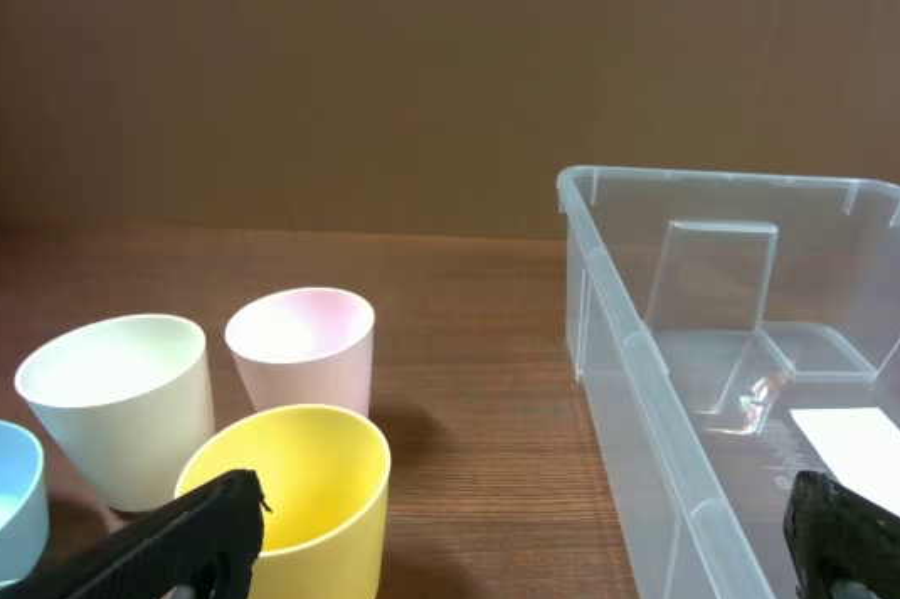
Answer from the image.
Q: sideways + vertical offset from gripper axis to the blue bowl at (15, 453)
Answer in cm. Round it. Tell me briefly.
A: Go 25 centimeters to the left and 11 centimeters down.
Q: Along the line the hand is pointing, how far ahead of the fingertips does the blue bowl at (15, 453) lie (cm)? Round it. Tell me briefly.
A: Roughly 14 centimeters.
